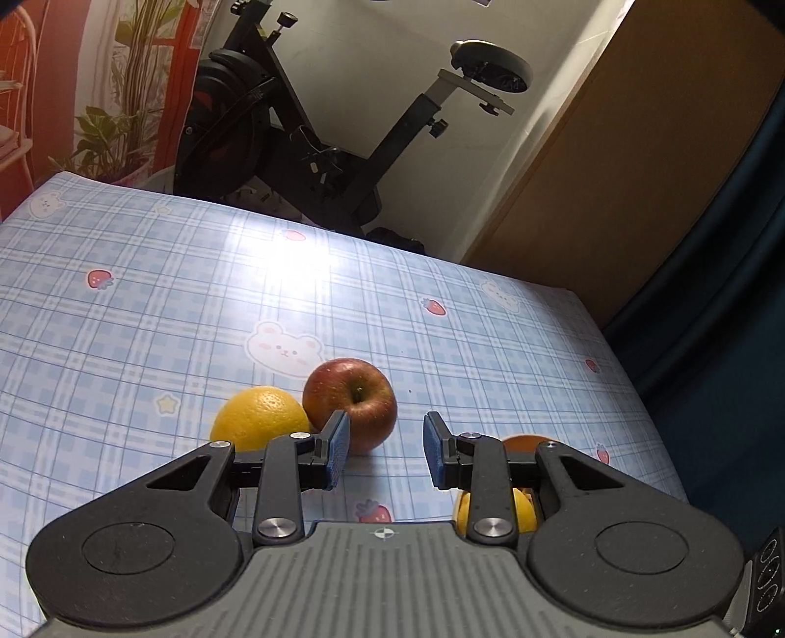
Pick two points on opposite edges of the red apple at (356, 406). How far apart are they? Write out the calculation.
Real span ≈ 6.2 cm
Endpoints: (310, 376), (392, 429)
Apparent span = √((392 − 310)² + (429 − 376)²) = 98 px
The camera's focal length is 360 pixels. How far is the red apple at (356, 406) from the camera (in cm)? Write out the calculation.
Distance from the camera = focal length × real span ÷ apparent span = 360 × 6.2 ÷ 98 = 22.8 cm
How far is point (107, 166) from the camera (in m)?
0.615
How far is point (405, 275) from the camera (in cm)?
43.0
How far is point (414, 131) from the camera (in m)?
0.805
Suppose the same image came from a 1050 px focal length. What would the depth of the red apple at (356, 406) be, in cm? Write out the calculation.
Distance from the camera = focal length × real span ÷ apparent span = 1050 × 6.2 ÷ 98 = 66.4 cm
